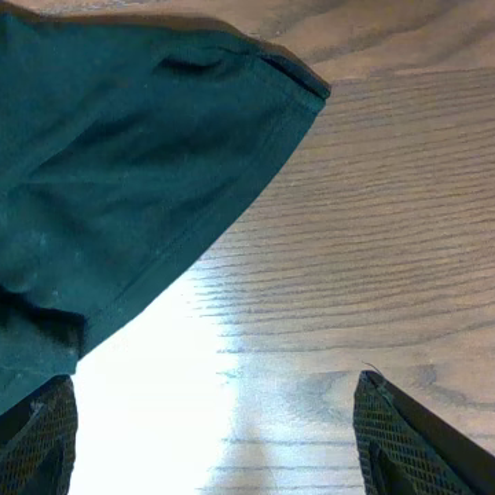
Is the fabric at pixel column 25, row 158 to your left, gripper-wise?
yes
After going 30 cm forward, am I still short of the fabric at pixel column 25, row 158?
no
